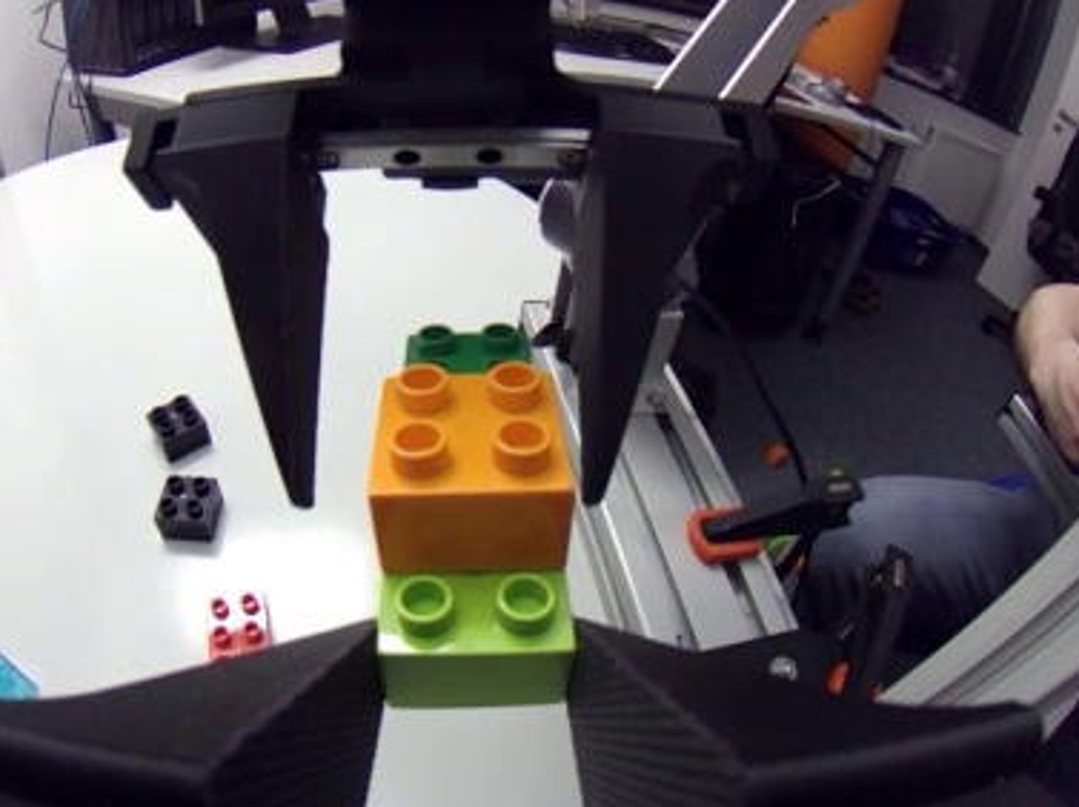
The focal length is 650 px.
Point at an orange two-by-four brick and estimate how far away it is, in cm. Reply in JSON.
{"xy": [473, 493], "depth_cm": 10.3}
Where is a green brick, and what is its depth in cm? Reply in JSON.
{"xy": [479, 636], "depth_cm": 10.4}
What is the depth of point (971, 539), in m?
0.541
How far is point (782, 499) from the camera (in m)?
0.308
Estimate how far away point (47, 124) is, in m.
1.124
